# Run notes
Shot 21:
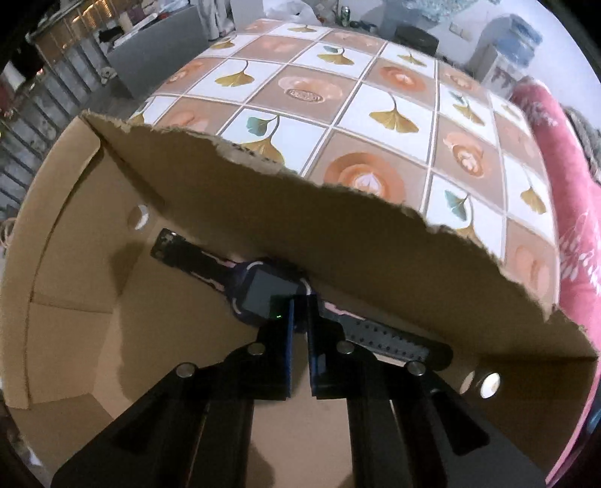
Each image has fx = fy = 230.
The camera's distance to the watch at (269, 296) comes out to 13.0cm.
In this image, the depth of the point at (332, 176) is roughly 17.5cm.
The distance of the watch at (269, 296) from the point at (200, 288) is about 5.5cm.
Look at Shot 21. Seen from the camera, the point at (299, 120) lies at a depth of 19.3cm.
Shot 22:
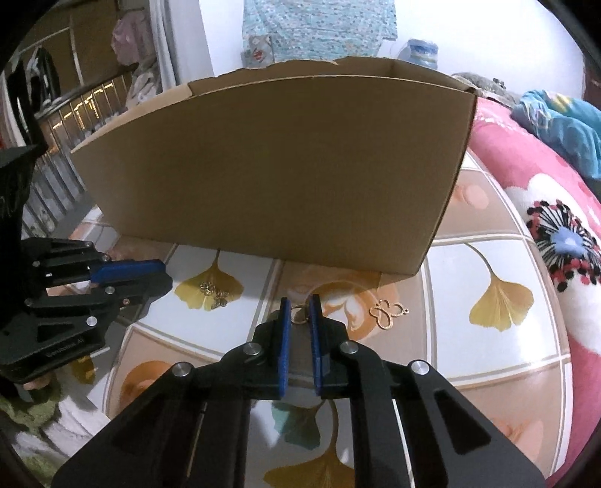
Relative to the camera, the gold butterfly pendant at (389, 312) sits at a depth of 12.3cm.
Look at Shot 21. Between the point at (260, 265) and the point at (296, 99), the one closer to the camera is the point at (260, 265).
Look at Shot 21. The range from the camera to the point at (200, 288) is 14.9cm.
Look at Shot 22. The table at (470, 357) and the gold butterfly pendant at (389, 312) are 5.7cm apart.
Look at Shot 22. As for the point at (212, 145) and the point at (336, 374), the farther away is the point at (212, 145).
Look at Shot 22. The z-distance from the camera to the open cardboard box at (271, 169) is 9.9cm.
